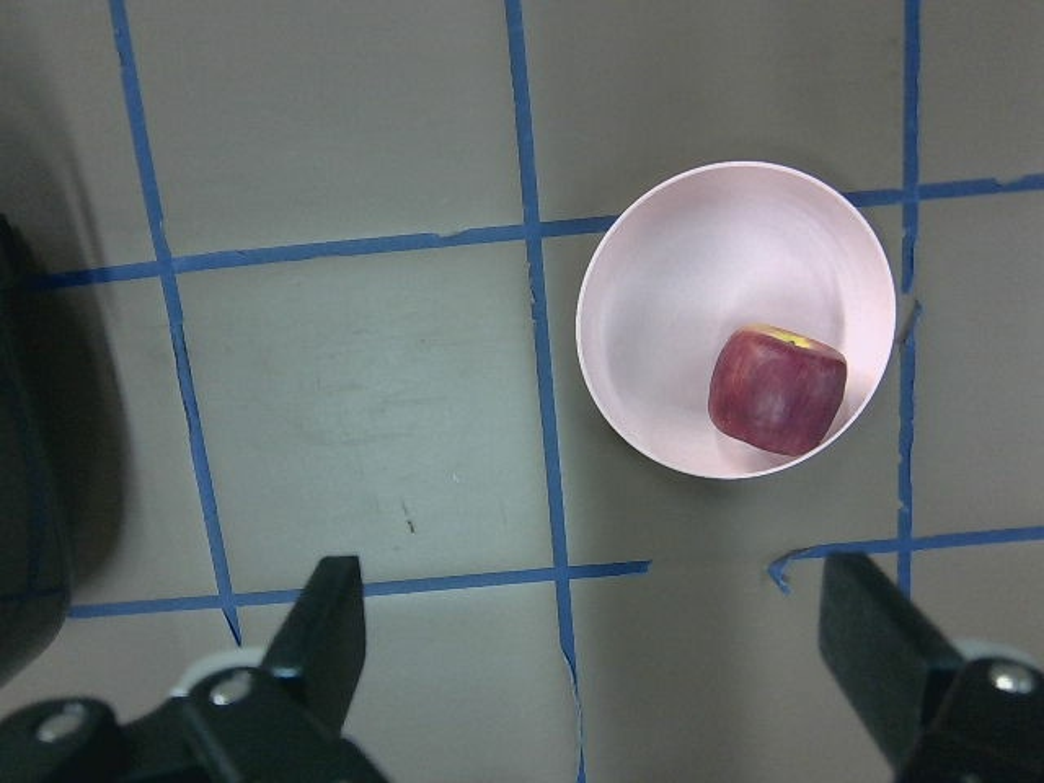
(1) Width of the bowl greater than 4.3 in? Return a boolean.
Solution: true
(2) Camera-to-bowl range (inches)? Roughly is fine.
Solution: 19 in
